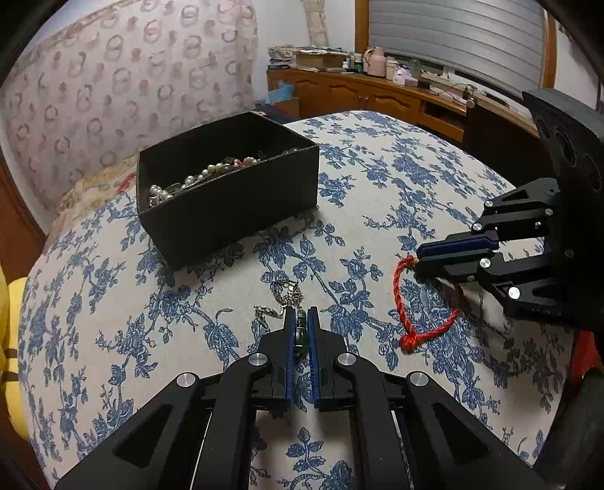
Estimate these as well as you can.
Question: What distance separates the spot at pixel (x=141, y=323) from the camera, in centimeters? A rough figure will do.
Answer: About 13cm

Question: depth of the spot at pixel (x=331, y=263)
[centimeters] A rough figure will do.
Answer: About 16cm

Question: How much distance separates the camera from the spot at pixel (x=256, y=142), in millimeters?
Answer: About 234mm

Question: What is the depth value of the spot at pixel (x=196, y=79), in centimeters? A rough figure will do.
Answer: About 136cm

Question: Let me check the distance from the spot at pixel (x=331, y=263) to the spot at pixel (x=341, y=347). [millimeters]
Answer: About 74mm

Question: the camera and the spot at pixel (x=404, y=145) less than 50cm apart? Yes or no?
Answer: Yes

